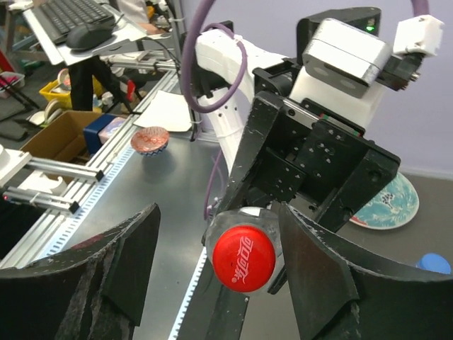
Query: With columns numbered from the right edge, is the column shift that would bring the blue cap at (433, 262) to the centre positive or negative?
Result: positive
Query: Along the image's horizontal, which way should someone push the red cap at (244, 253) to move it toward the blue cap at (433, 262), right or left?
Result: right
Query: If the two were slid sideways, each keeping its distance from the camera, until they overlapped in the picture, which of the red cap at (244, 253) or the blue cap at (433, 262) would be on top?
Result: the red cap
